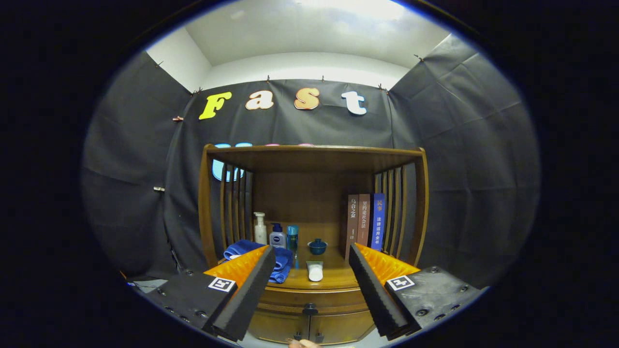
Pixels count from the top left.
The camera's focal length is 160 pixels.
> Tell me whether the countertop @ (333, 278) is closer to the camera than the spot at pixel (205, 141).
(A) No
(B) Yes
B
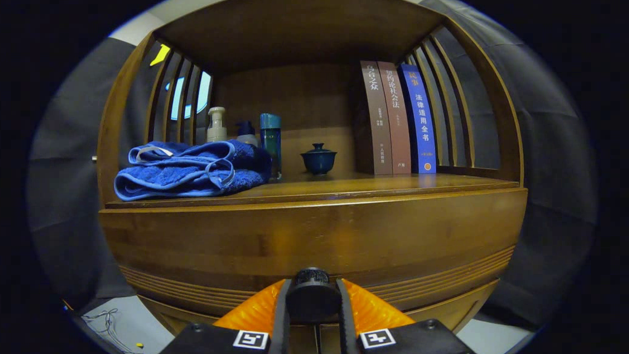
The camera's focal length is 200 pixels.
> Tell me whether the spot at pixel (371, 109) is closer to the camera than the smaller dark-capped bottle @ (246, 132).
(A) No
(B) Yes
B
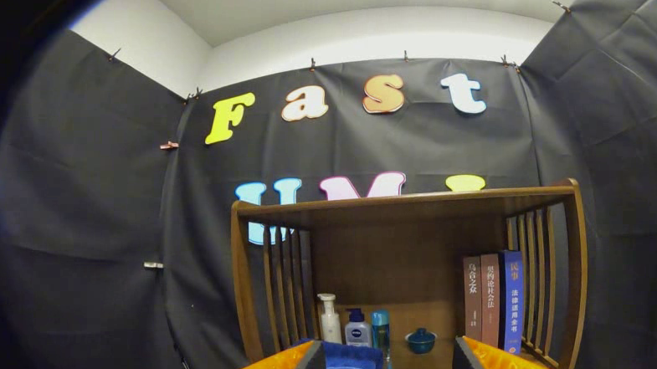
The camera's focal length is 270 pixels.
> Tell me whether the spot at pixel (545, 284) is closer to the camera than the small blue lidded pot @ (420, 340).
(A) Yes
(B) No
A
